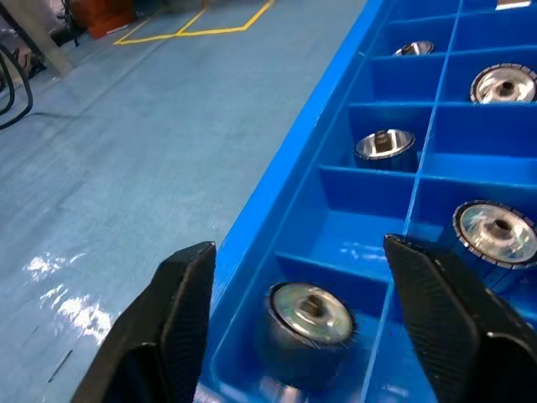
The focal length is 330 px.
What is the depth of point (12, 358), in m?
0.192
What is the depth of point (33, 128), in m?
0.437
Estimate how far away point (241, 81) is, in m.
0.357
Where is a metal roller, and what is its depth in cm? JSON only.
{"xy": [388, 149], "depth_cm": 17.9}
